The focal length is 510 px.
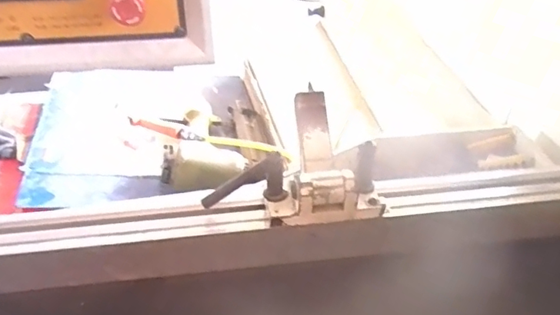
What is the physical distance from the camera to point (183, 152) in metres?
0.856

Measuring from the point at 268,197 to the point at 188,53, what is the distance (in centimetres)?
21.2

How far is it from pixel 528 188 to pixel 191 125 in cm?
61.6

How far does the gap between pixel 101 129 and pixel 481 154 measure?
720 mm

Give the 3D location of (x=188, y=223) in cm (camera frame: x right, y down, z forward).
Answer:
(-11.9, 8.7, 65.8)

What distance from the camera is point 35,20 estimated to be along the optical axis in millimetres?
550

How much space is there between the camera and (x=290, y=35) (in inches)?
63.66

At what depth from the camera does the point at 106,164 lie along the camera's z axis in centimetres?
91.6

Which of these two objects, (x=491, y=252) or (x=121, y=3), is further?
(x=491, y=252)

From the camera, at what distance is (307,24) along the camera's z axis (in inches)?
66.59

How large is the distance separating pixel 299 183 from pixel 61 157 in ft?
1.662

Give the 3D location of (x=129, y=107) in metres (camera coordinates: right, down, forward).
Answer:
(-0.329, -0.108, 1.106)

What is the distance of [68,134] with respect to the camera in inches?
38.28

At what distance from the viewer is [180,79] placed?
1206 mm

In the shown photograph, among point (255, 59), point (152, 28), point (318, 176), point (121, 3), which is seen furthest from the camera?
point (255, 59)

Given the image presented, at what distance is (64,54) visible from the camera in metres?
0.572

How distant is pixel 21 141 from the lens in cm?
94.0

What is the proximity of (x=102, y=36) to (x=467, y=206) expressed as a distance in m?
0.507

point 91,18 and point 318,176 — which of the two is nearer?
point 91,18

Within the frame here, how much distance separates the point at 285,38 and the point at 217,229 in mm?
1061

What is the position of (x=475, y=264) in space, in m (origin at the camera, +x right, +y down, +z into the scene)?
(0.263, 0.144, 0.679)

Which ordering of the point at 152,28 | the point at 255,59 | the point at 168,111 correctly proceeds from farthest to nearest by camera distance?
the point at 255,59, the point at 168,111, the point at 152,28

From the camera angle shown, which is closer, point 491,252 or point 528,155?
point 491,252
